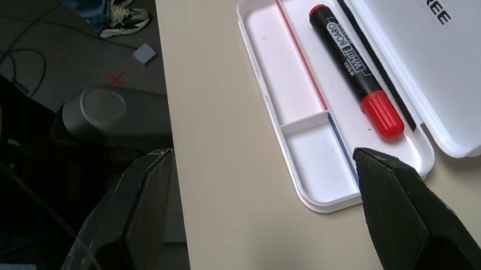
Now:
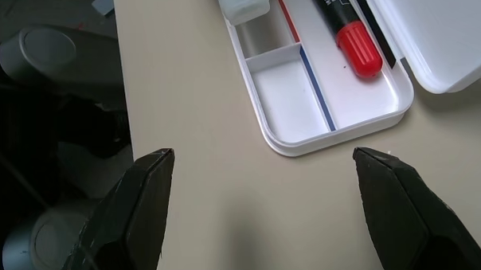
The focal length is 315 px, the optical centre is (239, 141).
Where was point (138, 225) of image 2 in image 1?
on the gripper
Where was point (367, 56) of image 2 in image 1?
[389, 122]
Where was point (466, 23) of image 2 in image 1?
[476, 98]
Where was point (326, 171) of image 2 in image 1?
[356, 227]
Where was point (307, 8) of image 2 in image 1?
[333, 77]
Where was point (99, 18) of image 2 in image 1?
[139, 67]
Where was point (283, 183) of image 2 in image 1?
[318, 238]
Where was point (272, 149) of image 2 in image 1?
[306, 205]
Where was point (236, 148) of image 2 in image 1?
[273, 206]
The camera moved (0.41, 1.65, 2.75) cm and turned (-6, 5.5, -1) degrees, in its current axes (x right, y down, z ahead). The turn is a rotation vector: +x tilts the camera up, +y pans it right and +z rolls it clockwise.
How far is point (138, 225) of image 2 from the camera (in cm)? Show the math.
Same point in image 1: it moves with the camera, so can't triangulate
Depth by eye ≈ 8.4 cm
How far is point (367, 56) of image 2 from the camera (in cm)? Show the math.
Same point in image 1: (389, 122)
Lens distortion: small
Without the rotation = (389, 122) rotated by (6, -5.5, 1) degrees = (355, 92)
Parallax in y = 92 - 56 = 36 px
Pixels from centre = 92 - 141 = -49 px
Depth = (focal length × move down - pixels from centre × move ahead) / parallax = (315 × 1.65 - (-49) × 2.75) / 36 = (519.75 - (-134.75)) / 36 = 654.5 / 36 = 18.2 cm
